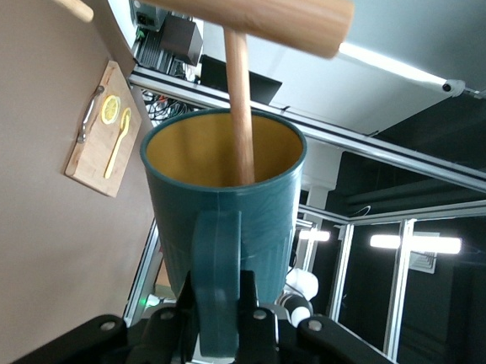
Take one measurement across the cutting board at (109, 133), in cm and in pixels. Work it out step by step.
Physical size: about 24.1 cm
Edges: (89, 186), (128, 87)
Apparent size = sqrt((128 - 89)^2 + (186 - 87)^2) = 106 px
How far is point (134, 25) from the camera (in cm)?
73.5
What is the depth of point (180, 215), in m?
0.137
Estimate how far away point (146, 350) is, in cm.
9.0
